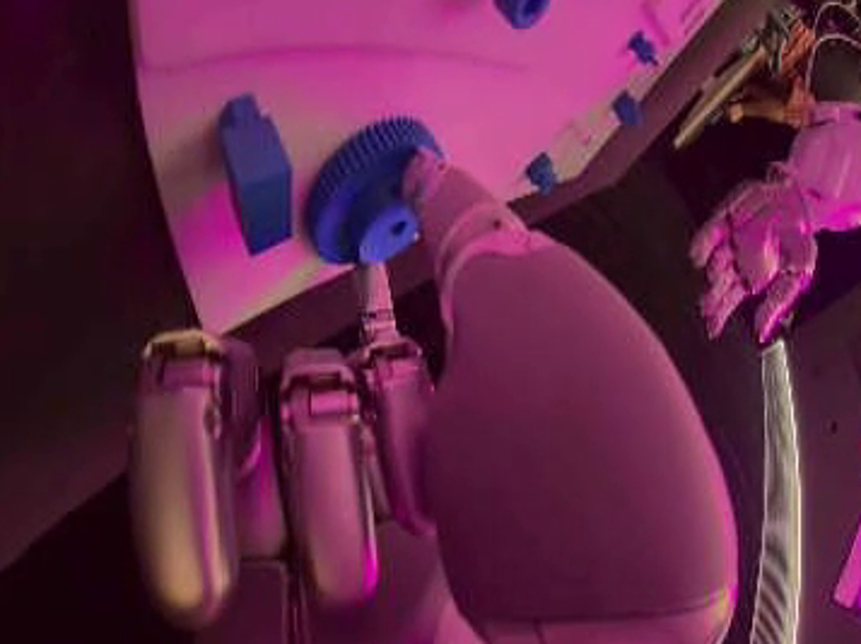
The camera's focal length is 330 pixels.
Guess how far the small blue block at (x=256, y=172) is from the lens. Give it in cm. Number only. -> 5.7
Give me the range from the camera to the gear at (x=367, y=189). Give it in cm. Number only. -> 11.0
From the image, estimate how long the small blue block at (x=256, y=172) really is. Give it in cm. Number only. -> 3.1
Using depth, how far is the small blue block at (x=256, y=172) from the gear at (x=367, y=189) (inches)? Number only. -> 2.2
